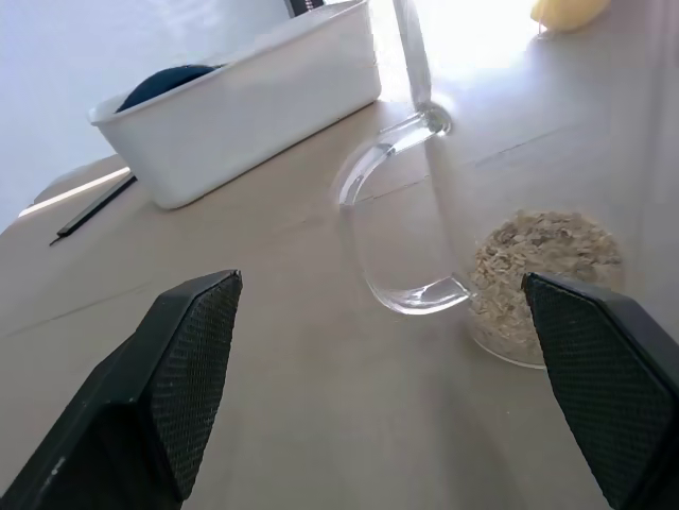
estimated depth of point <476, 303>: 147 millimeters
distance between point <166, 204> and point <414, 360>: 259 millimeters
farther from viewpoint point <414, 360> vs point <62, 276>: point <62, 276>
depth reading for point <166, 204>: 334 millimeters
point <520, 130> depth: 239 millimeters
